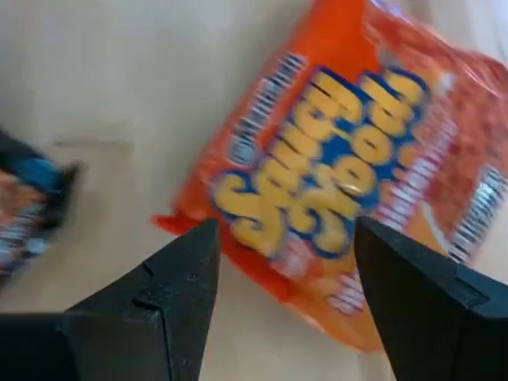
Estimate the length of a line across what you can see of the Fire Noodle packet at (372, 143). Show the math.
Physical size: about 11.6 cm
Edges: (276, 296), (440, 38)
Size in the image = sqrt((440 - 276)^2 + (296 - 38)^2) = 306 px
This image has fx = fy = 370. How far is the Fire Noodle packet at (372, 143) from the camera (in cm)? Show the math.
Distance = focal length * physical size / size in the image = 370 * 11.6 / 306 = 14.0 cm
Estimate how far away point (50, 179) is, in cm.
14.0
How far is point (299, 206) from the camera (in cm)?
13.0
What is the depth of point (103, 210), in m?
0.157
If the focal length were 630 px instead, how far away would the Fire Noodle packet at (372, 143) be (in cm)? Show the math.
Distance = focal length * physical size / size in the image = 630 * 11.6 / 306 = 23.9 cm
